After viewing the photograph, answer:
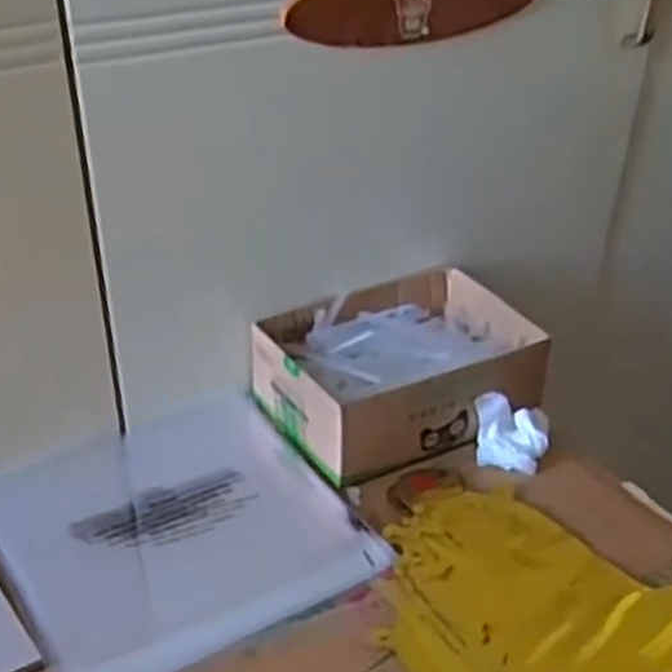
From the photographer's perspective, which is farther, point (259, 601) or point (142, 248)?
point (142, 248)

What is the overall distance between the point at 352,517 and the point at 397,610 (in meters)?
0.08

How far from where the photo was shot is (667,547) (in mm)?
648

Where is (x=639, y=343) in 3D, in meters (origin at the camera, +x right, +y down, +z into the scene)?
(0.432, 0.012, 1.411)

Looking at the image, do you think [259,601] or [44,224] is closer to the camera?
[259,601]

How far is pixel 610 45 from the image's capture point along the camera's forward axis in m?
0.80

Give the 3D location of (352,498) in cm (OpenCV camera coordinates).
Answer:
(1.1, 11.2, 67.9)

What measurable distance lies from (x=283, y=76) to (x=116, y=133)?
0.13m

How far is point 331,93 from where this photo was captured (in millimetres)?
773

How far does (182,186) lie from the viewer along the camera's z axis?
2.500 ft

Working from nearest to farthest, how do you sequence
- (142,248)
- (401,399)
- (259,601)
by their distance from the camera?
(259,601)
(401,399)
(142,248)

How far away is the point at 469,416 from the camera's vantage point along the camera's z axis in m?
0.71

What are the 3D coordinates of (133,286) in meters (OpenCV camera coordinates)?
(-0.148, -0.034, 0.754)

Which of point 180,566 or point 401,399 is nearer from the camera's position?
point 180,566

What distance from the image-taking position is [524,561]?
24.61 inches

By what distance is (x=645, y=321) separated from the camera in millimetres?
1409

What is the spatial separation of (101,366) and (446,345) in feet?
0.83

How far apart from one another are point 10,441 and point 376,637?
30.0 cm

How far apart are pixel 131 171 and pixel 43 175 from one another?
0.206ft

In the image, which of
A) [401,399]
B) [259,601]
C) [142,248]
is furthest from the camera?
[142,248]

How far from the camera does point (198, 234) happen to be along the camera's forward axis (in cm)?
77.2

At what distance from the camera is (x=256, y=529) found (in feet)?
2.10

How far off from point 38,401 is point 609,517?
40.7 cm
